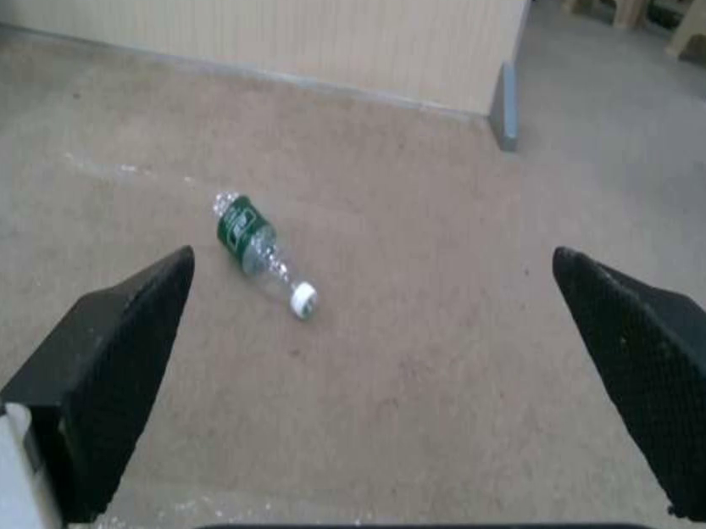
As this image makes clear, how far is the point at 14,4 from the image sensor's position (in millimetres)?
972

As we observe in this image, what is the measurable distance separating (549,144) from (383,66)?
42.8cm

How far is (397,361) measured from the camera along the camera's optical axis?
478mm

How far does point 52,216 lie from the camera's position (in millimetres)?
552

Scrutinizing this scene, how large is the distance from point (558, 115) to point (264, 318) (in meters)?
1.020

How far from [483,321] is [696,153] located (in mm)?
1024

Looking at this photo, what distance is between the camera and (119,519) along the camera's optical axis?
32.5 centimetres

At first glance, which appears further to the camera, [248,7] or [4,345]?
[248,7]

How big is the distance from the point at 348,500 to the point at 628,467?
0.296m

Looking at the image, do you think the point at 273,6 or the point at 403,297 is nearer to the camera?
the point at 403,297

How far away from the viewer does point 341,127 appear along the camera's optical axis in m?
0.880

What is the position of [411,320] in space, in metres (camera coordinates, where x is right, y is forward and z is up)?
(0.074, 0.527, -0.053)

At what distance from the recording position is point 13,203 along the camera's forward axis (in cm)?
55.6

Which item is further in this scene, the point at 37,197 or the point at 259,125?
the point at 259,125

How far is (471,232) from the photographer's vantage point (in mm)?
686

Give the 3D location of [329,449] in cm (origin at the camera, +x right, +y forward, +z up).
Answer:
(-2.2, 39.4, -13.1)

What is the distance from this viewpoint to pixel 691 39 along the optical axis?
1.995 m

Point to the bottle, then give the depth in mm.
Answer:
[261,251], 505 mm
